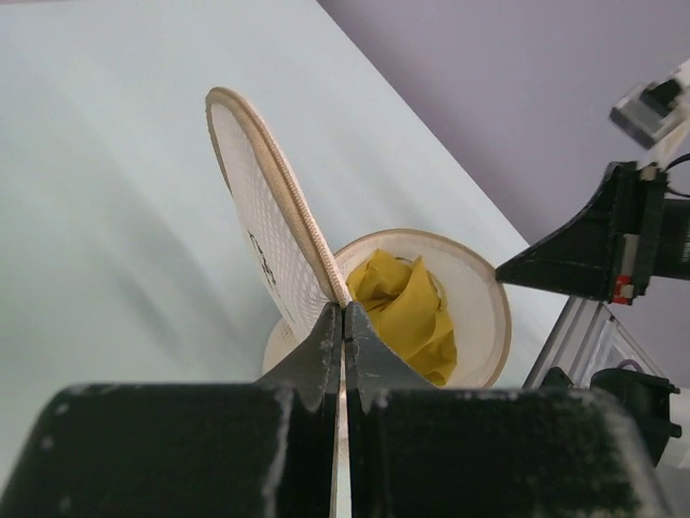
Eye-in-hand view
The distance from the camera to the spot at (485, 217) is 0.669 m.
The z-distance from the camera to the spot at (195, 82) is 0.500 m.
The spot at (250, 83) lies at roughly 0.544 m from the camera.
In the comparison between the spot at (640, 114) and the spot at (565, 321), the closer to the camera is the spot at (640, 114).
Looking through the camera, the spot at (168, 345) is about 0.354 m away.
